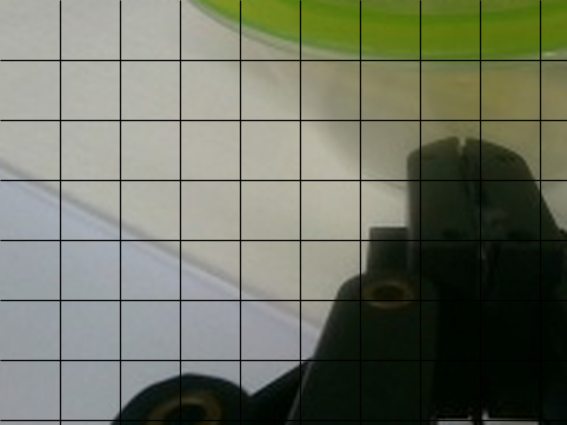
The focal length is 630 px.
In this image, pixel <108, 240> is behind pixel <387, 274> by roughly 9.4 cm.
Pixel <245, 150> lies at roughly 15.6 cm from the camera.
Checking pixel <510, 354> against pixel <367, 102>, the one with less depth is pixel <510, 354>.
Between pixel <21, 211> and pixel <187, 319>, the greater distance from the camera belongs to pixel <21, 211>.
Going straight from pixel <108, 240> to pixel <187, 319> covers 3.3 cm.
